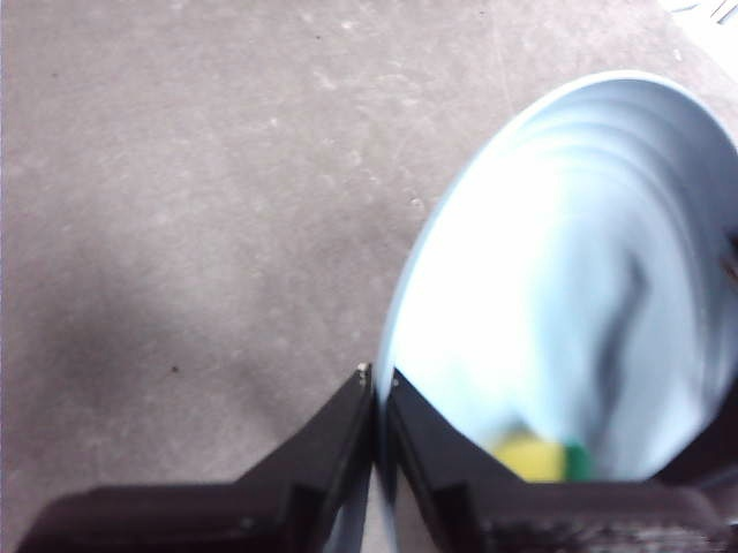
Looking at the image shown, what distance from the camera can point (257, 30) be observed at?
18.92 inches

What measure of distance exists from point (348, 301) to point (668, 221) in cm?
22.5

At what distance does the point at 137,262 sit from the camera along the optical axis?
33.1 cm

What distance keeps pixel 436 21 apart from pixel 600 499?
0.618 metres

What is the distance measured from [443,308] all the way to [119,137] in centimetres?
32.6

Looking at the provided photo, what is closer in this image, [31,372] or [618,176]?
[618,176]

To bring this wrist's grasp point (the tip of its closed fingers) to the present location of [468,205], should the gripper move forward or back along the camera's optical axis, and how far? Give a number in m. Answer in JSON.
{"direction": "forward", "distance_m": 0.022}

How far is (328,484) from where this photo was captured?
78mm

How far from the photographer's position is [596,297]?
175 millimetres

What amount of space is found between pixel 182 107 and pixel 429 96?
0.236m

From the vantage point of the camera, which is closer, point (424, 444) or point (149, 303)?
point (424, 444)

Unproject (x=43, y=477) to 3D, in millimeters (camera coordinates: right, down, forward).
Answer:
(-166, 99, 261)

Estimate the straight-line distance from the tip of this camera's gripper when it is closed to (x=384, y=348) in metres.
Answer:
0.013

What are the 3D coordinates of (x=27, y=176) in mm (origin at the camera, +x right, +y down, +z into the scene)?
(-225, -65, 338)

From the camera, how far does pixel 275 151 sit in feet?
1.371

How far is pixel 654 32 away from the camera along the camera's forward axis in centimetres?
75.9

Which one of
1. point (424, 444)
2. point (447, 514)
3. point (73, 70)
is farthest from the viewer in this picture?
point (73, 70)

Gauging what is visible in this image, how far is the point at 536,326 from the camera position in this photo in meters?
0.166

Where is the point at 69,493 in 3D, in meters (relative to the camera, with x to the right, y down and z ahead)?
(-0.153, 0.108, 0.261)

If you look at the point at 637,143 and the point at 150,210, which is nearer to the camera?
the point at 637,143

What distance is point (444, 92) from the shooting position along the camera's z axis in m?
0.530

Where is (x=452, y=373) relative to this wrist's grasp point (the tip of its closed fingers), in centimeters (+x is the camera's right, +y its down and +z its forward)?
(2.0, -0.3, 2.4)

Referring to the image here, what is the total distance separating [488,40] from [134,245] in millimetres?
462

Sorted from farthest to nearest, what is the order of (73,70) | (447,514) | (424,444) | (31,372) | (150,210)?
(73,70)
(150,210)
(31,372)
(424,444)
(447,514)

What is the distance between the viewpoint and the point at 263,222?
0.379 m

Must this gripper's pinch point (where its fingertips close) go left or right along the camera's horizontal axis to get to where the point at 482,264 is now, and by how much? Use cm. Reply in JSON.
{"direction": "right", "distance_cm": 2.9}

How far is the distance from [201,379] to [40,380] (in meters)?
0.081
